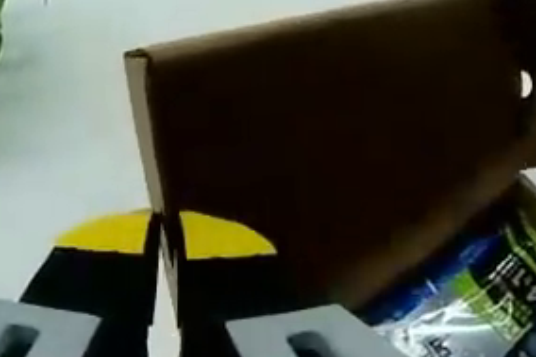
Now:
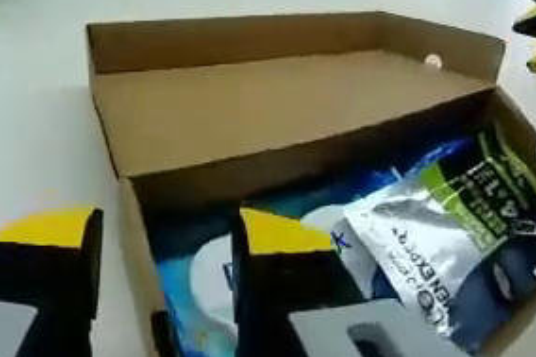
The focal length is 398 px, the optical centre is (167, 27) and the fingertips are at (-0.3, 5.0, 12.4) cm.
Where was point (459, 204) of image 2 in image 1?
[488, 303]
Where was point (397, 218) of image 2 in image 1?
[433, 331]
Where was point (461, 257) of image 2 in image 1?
[490, 353]
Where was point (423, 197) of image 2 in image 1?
[456, 305]
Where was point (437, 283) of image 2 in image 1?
out of view
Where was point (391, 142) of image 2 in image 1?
[428, 259]
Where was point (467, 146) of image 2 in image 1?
[494, 242]
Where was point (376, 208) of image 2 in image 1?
[414, 326]
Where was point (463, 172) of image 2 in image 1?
[492, 270]
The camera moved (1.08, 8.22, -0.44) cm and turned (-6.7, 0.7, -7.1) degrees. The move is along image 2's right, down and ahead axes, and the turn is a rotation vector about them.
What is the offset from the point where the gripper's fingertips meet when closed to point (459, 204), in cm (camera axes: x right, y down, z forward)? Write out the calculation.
In image 1: (488, 303)
Lens distortion: too large to triangulate
Estimated depth ≈ 17.8 cm
Right of the camera ≈ 18.0 cm
Down from the camera ≈ 10.9 cm
From the fingertips = (right, down, depth) - fingertips = (18.0, 10.9, 17.8) - (-0.3, 5.0, 12.4) = (18.3, 5.9, 5.4) cm
Would the fingertips close on that exact spot? no
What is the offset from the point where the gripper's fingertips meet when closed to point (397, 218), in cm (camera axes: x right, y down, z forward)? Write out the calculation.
In image 1: (433, 331)
Lens distortion: too large to triangulate
Estimated depth ≈ 18.0 cm
Right of the camera ≈ 13.1 cm
Down from the camera ≈ 10.8 cm
From the fingertips = (right, down, depth) - fingertips = (13.1, 10.8, 18.0) - (-0.3, 5.0, 12.4) = (13.4, 5.8, 5.6) cm
Would the fingertips close on that exact spot? no
